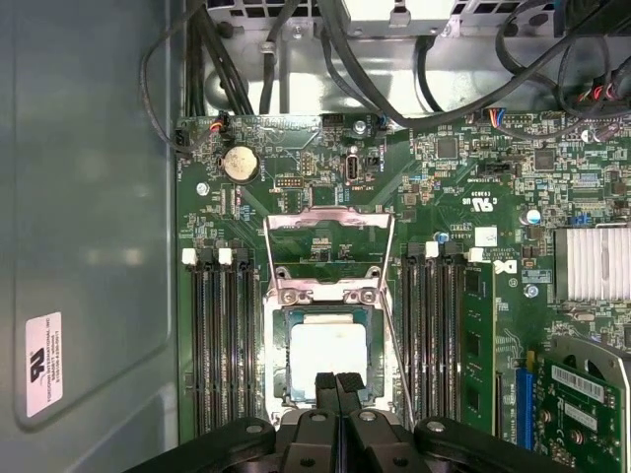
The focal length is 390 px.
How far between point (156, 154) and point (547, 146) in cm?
22.7

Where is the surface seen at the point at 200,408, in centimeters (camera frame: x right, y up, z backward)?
(-6.7, -10.0, -23.2)

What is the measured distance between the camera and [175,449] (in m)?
0.10

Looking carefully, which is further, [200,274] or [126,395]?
[200,274]

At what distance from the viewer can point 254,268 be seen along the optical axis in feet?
0.77

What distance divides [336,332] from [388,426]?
114 millimetres

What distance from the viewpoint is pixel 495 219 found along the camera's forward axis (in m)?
0.23

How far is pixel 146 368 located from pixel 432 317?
15.9 cm

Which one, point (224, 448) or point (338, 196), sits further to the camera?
point (338, 196)

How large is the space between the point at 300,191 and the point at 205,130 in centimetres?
6.3

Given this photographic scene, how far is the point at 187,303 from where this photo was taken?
0.23m

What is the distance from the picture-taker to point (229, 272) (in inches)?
9.11

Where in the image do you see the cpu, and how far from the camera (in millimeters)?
(327,354), 224 millimeters

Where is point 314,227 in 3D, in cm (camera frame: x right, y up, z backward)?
(0.1, 0.8, -23.4)

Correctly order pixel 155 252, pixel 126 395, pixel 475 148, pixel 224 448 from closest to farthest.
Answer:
pixel 224 448, pixel 126 395, pixel 155 252, pixel 475 148

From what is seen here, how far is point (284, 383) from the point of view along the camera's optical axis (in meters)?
0.23

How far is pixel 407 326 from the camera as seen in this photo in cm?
23.0

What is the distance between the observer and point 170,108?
230 millimetres
